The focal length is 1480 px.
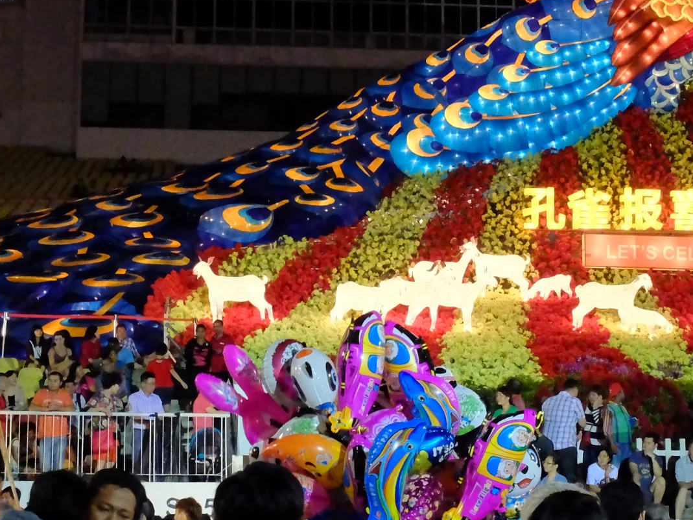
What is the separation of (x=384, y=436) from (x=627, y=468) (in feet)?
24.6

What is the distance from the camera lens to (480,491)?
24.8ft

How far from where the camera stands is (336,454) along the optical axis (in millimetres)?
7773

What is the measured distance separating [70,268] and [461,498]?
14.1m

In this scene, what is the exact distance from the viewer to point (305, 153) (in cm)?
2399

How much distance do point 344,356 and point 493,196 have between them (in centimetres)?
1512

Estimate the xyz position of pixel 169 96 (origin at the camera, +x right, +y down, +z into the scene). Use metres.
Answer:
(-4.34, -4.01, 36.49)

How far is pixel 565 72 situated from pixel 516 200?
236cm

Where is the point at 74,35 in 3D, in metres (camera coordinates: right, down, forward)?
(-6.96, -5.71, 38.09)

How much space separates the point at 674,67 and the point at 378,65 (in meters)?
13.5

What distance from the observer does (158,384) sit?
1590cm

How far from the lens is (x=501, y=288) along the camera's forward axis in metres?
21.7

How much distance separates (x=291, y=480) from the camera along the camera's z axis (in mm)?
3841

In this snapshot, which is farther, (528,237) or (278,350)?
(528,237)

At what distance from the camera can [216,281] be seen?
20.5 meters

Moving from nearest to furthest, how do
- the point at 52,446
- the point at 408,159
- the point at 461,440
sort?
the point at 461,440
the point at 52,446
the point at 408,159

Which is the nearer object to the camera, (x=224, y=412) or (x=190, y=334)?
(x=224, y=412)

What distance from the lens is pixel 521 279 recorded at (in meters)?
21.7

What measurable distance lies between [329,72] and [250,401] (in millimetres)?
28216

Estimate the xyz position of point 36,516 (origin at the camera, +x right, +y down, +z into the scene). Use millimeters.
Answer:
(-878, 726, 4153)

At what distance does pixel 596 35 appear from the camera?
24.0 m

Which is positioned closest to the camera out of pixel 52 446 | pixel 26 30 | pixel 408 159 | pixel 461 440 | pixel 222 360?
pixel 461 440

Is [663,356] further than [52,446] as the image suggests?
Yes
